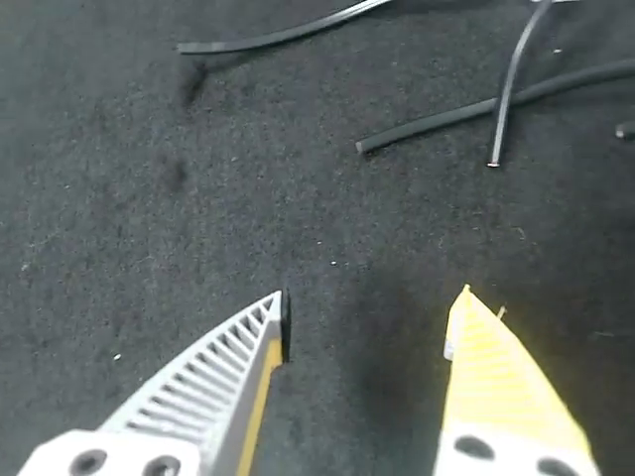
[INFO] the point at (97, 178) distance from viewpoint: 20.0 centimetres.
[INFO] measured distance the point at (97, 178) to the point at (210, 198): 5.7 centimetres.
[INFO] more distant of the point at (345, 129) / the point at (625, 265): The point at (345, 129).
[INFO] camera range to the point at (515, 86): 16.3 centimetres.
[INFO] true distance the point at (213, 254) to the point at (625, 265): 13.9 centimetres.
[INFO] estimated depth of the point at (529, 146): 15.6 centimetres.
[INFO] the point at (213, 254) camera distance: 17.6 centimetres.
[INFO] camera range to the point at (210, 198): 18.3 centimetres.
